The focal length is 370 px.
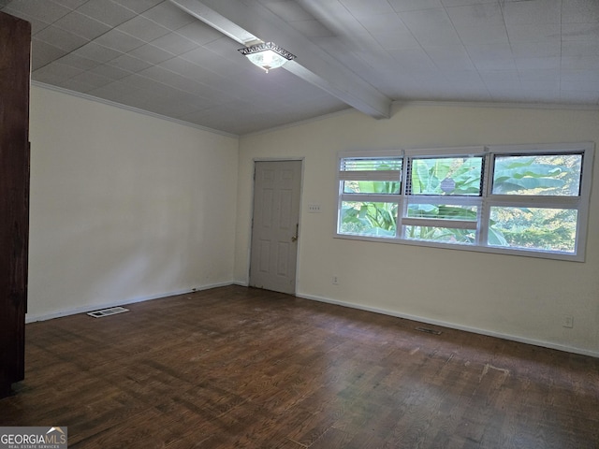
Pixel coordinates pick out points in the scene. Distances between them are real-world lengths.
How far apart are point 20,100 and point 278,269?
157 inches

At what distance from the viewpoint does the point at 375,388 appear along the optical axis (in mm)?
2775

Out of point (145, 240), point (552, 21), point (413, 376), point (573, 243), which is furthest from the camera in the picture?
point (145, 240)

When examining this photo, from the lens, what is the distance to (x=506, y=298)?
404 cm

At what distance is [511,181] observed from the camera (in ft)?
13.3

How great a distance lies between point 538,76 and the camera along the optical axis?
3051 millimetres

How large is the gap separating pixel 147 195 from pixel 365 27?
342 centimetres

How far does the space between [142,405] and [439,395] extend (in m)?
2.06

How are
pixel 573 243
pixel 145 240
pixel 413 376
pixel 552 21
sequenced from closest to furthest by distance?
pixel 552 21
pixel 413 376
pixel 573 243
pixel 145 240

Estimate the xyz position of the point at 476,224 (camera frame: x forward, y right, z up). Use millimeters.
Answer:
(4195, 1997, -5)

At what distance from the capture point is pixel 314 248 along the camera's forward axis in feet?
17.7

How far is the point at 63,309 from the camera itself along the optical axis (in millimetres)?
4039

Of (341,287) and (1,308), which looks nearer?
(1,308)

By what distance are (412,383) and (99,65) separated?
386cm

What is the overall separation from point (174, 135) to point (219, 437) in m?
4.05

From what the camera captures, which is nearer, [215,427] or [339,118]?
[215,427]

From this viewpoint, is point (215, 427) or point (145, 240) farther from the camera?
point (145, 240)

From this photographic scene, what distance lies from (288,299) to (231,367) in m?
2.35

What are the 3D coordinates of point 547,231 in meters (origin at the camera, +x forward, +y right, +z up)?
(3.87, 2.58, -0.07)

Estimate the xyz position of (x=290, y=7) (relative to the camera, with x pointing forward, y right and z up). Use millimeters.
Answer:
(2586, -62, 1504)

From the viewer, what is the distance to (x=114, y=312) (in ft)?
14.0

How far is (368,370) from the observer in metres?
3.08

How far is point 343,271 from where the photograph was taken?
5121 millimetres
